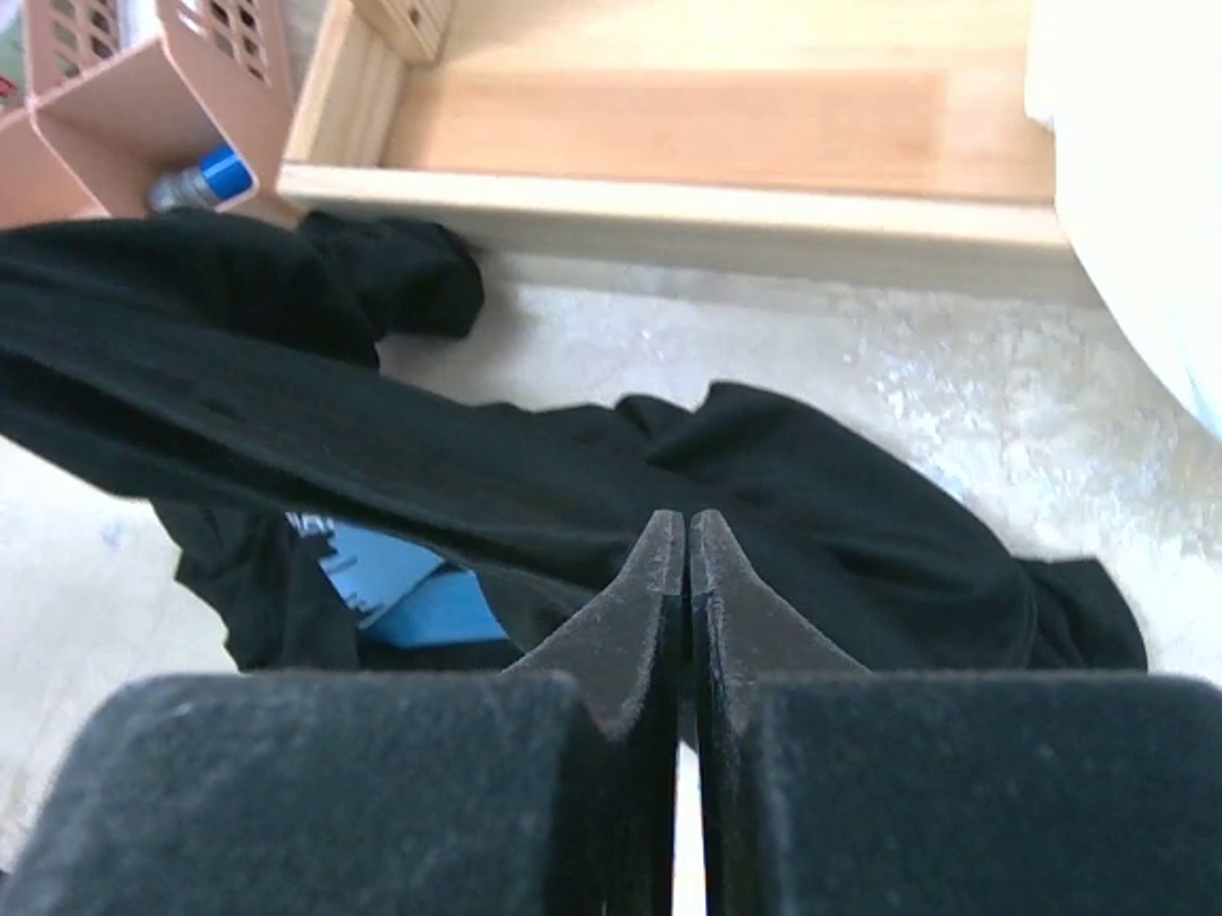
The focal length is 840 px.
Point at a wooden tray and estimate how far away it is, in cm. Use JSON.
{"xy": [776, 96], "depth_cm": 37.6}
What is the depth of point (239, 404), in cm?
24.1
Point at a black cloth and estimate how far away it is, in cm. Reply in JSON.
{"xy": [185, 353], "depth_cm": 24.0}
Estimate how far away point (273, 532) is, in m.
0.359
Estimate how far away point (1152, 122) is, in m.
0.273
